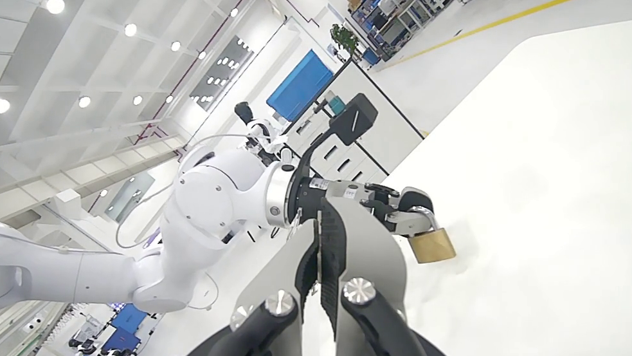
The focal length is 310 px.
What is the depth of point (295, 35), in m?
5.437
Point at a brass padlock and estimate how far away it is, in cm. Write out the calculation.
Pixel: (432, 246)
Endpoints: (410, 241), (443, 228)
Span in the image = sqrt((443 - 410)^2 + (241 - 228)^2) = 35 px
Real span: about 3.7 cm
Depth = focal length * real span / span in the image = 310 * 3.7 / 35 = 32.8 cm
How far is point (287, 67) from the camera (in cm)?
551.6
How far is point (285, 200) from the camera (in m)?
0.340
